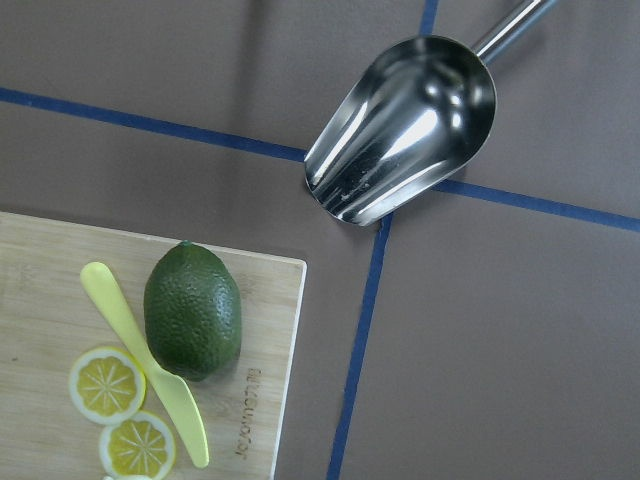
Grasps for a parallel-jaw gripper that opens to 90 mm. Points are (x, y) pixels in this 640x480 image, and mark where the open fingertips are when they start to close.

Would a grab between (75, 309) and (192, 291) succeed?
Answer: No

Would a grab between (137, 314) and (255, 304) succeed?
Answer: Yes

